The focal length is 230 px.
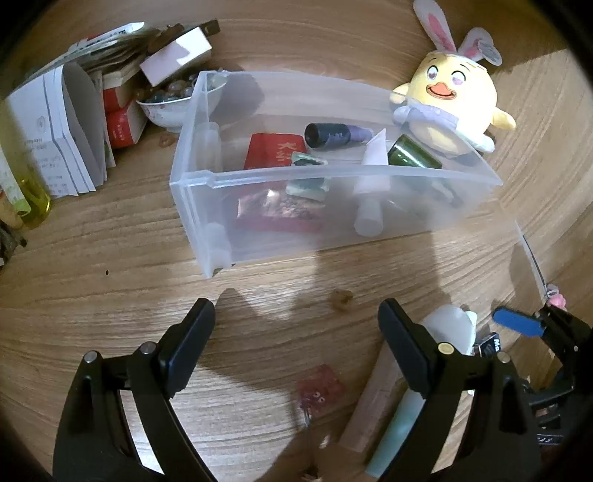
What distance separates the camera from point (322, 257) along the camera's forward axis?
0.514ft

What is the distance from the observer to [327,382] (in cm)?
10.8

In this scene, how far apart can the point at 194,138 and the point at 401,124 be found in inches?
10.77

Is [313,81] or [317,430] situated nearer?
[317,430]

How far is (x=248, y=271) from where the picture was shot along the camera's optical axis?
141 millimetres

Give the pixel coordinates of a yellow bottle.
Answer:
(35, 200)

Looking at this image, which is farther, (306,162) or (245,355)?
(306,162)

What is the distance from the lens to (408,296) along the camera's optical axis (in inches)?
5.84

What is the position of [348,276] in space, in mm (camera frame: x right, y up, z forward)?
(36, -25, 151)

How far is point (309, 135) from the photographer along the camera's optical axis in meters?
0.213

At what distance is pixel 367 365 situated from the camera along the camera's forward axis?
0.382ft

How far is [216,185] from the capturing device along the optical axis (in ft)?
0.251

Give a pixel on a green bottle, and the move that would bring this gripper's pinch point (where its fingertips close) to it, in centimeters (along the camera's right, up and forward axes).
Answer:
(411,154), offset (11.4, 11.9, 6.2)

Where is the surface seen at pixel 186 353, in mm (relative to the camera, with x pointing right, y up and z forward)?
(-43, -44, 74)

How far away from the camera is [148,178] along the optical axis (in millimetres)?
174

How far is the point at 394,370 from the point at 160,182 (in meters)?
0.228

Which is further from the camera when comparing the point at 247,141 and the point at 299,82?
the point at 247,141

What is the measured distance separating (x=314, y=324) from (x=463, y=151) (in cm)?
22.9

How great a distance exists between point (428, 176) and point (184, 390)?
0.179 metres

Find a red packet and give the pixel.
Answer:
[276,149]

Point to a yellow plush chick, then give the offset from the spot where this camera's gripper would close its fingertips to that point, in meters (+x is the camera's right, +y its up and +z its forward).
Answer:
(452, 111), offset (0.215, 0.211, 0.090)

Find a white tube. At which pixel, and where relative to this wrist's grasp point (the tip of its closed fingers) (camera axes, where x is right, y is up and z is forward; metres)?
(370, 192), offset (0.039, 0.059, -0.019)

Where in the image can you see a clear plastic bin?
(208, 178)
